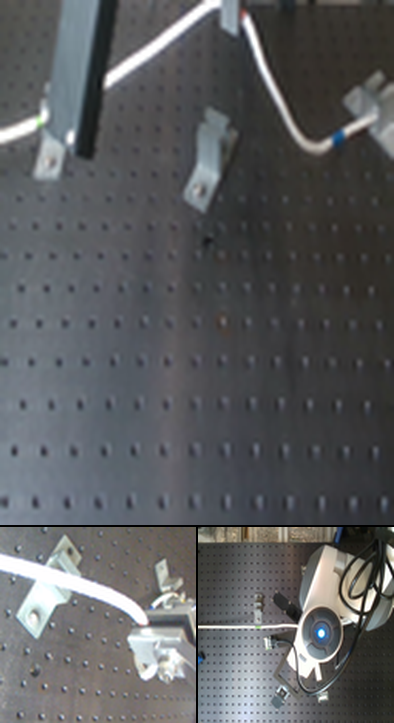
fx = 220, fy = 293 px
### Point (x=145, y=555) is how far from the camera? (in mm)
It's about 336 millimeters away.

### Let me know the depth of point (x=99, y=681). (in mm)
The camera is 276 millimeters from point (x=99, y=681).

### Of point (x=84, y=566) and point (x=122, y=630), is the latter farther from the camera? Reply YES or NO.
YES

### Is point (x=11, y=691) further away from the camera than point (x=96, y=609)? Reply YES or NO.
NO

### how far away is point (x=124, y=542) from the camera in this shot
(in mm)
Maybe 306 millimeters.

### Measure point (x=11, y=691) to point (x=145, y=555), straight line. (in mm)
Around 243 millimeters.

